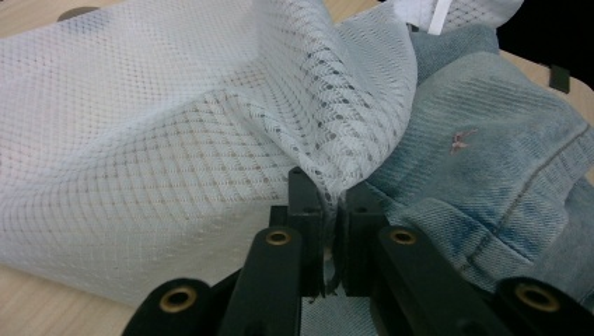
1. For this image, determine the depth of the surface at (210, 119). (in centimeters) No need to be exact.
14 centimeters
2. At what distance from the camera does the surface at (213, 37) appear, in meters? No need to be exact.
0.30 meters
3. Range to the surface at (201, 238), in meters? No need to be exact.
0.14 meters
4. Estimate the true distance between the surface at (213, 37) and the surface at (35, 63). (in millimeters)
154 millimeters
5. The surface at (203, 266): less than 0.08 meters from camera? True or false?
false
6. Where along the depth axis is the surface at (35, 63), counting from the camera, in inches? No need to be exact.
10 inches
